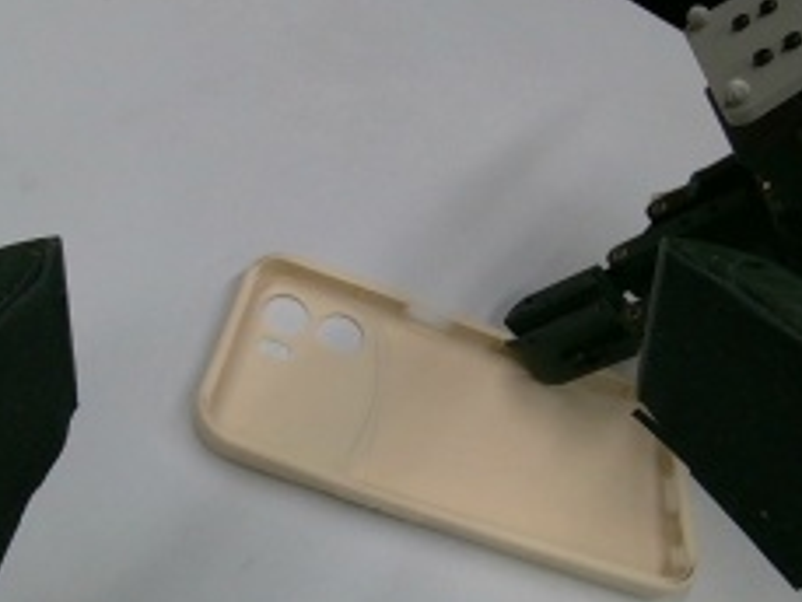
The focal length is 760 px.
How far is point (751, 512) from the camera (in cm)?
8.2
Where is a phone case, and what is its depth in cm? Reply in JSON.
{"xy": [369, 397], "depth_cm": 26.3}
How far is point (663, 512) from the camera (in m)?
0.263
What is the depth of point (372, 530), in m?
0.234
